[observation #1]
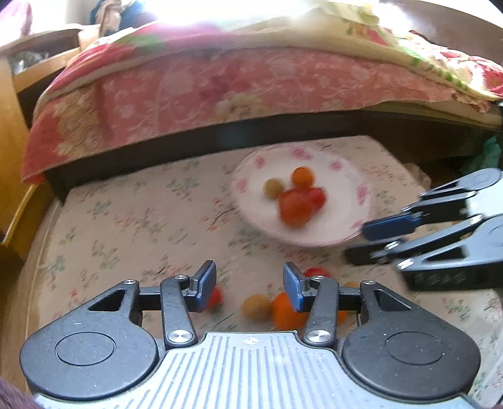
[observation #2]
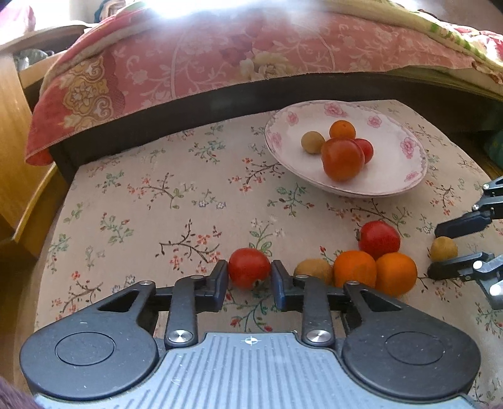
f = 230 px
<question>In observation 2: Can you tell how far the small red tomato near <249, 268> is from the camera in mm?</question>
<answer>143 millimetres</answer>
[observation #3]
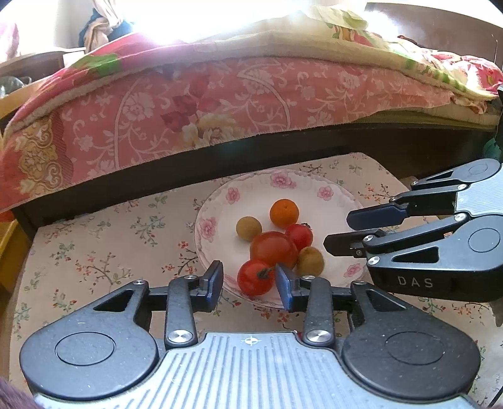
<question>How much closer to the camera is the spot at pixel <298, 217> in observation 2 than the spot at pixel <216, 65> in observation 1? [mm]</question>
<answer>96 millimetres</answer>
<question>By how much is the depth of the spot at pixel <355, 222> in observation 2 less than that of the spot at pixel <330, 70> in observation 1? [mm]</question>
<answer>150 millimetres</answer>
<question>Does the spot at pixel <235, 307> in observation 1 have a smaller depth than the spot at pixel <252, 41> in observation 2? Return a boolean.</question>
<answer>true</answer>
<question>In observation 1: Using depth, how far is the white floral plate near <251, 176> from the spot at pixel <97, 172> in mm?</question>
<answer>257 millimetres</answer>
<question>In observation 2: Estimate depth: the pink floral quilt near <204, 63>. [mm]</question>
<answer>272 millimetres</answer>
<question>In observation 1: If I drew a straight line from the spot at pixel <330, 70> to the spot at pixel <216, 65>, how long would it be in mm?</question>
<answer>201 millimetres</answer>
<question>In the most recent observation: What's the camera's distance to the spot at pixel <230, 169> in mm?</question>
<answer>342 millimetres</answer>
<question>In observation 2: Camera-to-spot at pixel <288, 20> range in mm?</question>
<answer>261 millimetres</answer>
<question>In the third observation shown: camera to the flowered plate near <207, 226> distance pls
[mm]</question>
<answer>239 millimetres</answer>
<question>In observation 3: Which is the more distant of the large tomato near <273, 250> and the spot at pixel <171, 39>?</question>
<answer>the spot at pixel <171, 39></answer>
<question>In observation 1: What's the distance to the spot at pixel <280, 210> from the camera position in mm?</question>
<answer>253 millimetres</answer>
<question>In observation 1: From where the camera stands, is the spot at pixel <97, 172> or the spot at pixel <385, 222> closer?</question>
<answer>the spot at pixel <385, 222></answer>
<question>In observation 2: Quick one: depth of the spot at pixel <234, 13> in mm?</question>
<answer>243 millimetres</answer>
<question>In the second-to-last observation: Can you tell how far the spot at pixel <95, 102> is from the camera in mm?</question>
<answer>251 millimetres</answer>
